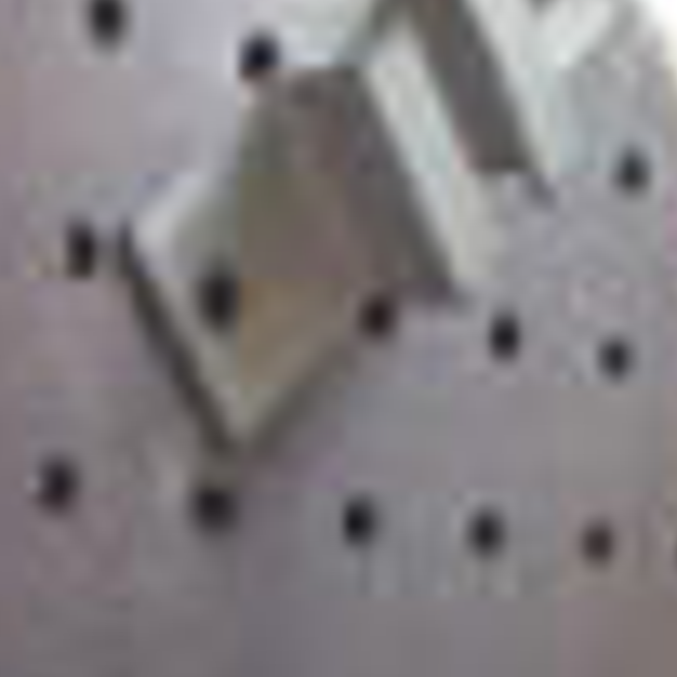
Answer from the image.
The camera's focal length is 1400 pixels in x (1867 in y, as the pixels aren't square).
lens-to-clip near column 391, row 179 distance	189 mm
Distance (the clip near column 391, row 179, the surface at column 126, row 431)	46 mm
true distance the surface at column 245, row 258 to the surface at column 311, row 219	12 mm
